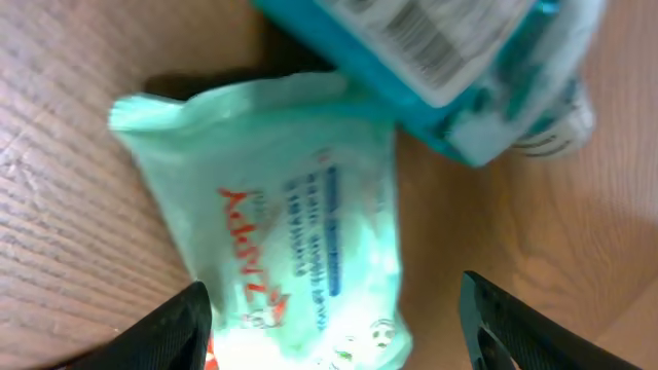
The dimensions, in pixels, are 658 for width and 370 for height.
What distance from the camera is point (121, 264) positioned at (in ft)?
0.334

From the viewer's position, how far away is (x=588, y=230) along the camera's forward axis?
0.297m

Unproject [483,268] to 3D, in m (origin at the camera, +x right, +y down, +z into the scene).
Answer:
(0.108, 0.058, 0.226)

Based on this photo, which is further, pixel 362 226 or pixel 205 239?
pixel 362 226

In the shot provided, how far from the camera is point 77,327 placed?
104 millimetres

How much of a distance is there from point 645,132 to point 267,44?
0.305 metres

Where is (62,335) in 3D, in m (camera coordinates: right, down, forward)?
(-0.082, 0.047, 0.103)

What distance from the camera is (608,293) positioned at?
1.529 feet

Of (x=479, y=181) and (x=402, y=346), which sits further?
(x=479, y=181)

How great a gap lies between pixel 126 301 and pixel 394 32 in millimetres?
113

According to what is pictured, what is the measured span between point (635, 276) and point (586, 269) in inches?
10.28

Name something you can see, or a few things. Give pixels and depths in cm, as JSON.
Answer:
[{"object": "teal barcode packet", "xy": [432, 51], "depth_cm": 7.8}, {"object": "pale green soft packet", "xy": [278, 206], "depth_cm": 8.7}]

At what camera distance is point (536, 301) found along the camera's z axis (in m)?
0.320

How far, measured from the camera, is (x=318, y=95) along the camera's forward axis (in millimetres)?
92

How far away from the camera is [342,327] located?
12.1 centimetres

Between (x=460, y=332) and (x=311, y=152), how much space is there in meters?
0.240

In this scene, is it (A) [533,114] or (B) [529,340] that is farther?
(A) [533,114]

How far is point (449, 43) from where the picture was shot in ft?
0.258
